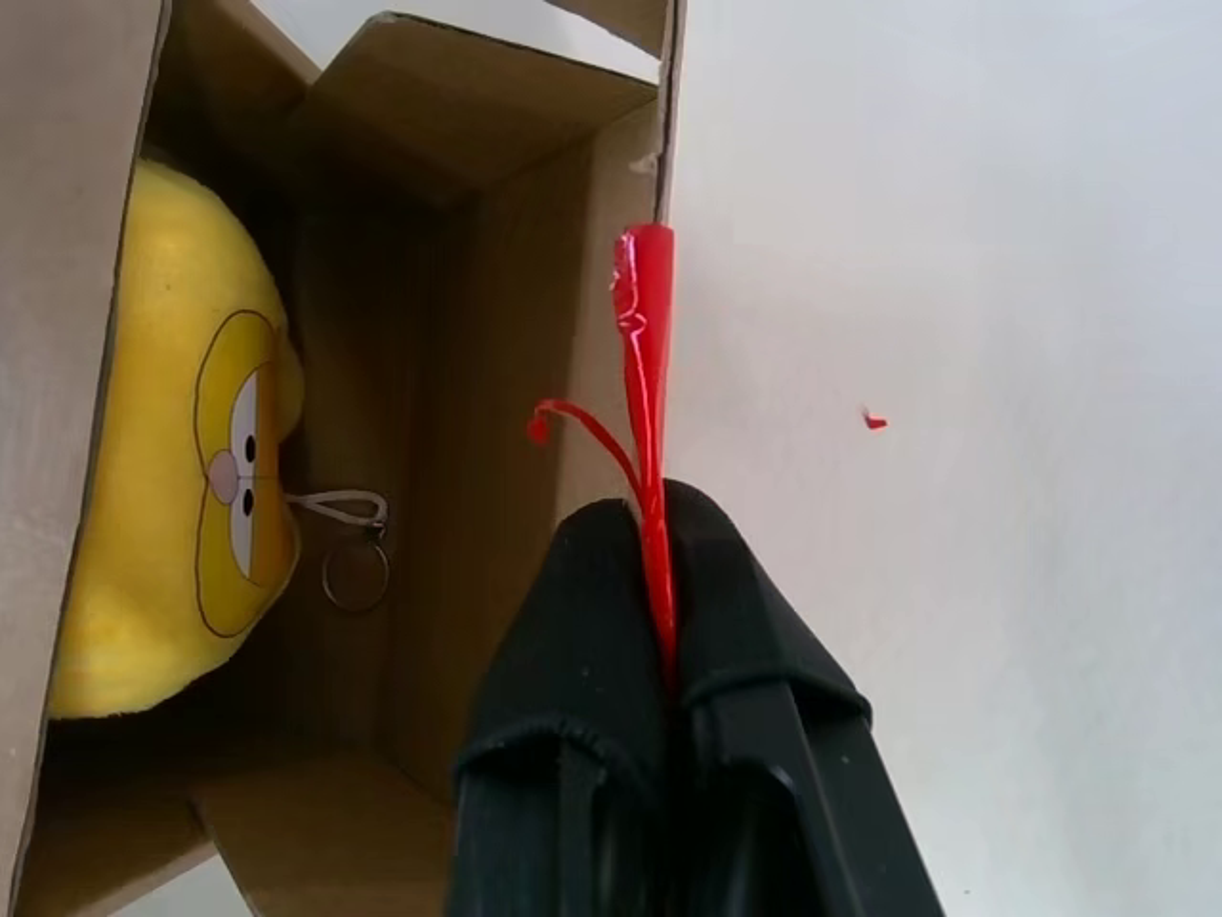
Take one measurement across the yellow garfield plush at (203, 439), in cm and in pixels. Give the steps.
Real size ≈ 8.1 cm
Edge pixels: (162, 701), (238, 221)
Size in the image = √((238 − 162)² + (701 − 221)²) = 486 px
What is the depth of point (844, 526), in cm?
21.7
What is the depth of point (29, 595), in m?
0.09
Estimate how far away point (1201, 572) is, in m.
0.20
